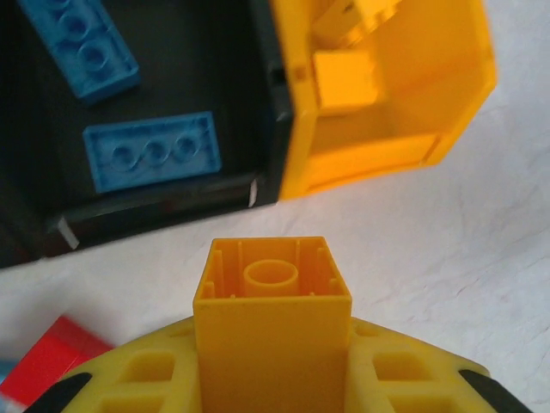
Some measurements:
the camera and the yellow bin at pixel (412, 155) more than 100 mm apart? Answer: Yes
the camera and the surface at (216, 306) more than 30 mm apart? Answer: Yes
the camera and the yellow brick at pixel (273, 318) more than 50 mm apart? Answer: Yes
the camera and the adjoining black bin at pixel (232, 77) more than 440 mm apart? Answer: No
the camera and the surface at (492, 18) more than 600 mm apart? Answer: No
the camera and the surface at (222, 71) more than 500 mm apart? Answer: No
